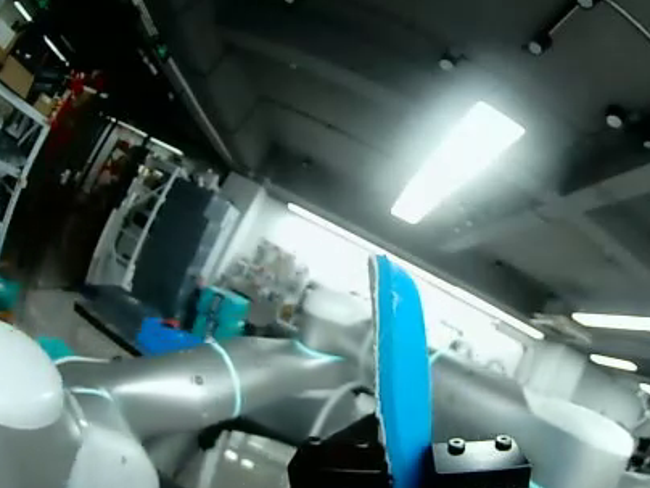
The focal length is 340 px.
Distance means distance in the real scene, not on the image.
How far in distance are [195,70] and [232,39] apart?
2.242ft

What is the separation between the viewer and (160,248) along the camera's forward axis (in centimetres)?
183.9

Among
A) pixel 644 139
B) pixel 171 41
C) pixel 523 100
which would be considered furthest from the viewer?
pixel 171 41

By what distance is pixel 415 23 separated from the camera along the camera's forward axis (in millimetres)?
2084

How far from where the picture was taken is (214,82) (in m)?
3.78

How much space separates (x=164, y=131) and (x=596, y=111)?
535.8cm

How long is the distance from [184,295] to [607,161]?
2940 mm

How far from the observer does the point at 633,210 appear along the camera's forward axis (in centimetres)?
210.8

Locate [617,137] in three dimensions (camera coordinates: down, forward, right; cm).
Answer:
(-86.4, 167.5, 197.9)

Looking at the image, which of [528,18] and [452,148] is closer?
[528,18]

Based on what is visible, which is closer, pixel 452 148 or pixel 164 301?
pixel 164 301

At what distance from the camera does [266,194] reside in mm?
5690

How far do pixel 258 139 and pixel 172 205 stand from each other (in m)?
3.51

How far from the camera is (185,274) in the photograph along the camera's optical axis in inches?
70.41

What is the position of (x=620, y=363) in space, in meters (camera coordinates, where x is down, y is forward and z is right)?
(1.920, 3.850, 4.879)

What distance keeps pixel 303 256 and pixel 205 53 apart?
10.820ft

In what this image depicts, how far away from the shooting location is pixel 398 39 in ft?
7.65

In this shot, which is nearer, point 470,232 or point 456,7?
point 456,7

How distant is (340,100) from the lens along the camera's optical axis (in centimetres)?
342.3

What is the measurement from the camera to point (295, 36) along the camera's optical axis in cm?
289.3

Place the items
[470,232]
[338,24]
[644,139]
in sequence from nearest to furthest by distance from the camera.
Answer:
[644,139]
[338,24]
[470,232]

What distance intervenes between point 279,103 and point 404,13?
93.48 inches

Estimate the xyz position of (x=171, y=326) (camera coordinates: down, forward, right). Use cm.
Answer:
(38.1, 158.7, -80.7)
